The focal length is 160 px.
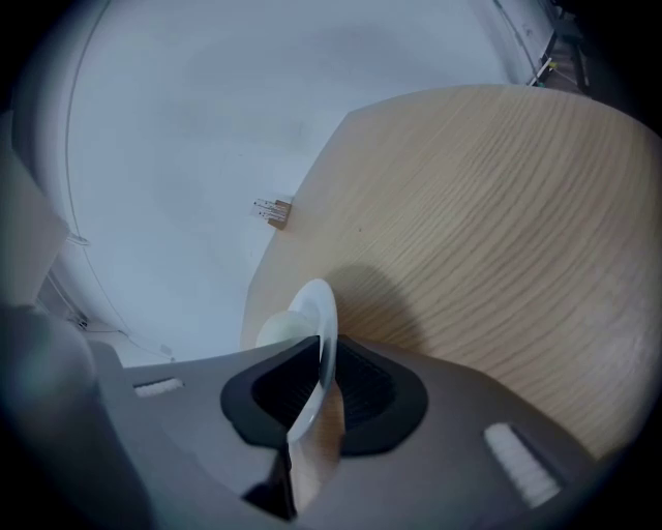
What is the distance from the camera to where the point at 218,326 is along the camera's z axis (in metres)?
1.014

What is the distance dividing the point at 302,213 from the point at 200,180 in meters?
0.463

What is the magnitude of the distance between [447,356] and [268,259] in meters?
0.605

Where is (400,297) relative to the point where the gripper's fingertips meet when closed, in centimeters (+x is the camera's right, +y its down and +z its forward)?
(6.1, -2.6, 0.6)

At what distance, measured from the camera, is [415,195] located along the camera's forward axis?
12.5 cm

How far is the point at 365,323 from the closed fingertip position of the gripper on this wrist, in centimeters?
4.7

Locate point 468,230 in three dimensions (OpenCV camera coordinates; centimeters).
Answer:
(9.1, -2.1, 8.2)

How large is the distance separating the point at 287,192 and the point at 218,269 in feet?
1.858

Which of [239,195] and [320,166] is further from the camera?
[239,195]

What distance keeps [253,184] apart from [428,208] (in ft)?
1.959

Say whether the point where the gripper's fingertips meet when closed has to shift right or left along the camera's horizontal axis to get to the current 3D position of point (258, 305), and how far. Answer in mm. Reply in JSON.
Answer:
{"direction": "left", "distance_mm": 252}

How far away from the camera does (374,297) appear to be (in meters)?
0.134

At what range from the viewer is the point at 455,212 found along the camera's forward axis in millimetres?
91

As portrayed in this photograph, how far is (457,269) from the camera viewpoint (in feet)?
0.272

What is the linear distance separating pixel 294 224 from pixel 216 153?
15.88 inches

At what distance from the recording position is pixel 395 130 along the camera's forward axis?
0.170m

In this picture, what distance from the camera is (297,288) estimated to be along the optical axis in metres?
0.280

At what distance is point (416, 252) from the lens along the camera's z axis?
11.2cm

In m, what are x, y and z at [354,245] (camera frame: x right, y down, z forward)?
(0.028, -0.019, 0.179)

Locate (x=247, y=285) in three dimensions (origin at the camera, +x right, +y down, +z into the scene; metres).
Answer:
(-0.485, 0.134, 0.854)

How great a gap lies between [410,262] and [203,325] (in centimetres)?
144.7

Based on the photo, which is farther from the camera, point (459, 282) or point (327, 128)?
point (327, 128)

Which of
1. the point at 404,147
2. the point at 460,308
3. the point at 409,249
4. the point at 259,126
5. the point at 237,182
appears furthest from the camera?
the point at 237,182

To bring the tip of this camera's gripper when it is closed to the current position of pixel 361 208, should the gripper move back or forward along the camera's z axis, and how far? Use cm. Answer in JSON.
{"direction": "forward", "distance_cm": 8.1}

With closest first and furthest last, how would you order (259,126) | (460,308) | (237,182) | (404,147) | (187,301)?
(460,308) → (404,147) → (259,126) → (237,182) → (187,301)

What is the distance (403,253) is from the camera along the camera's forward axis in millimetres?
121

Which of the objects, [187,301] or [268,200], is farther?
[187,301]
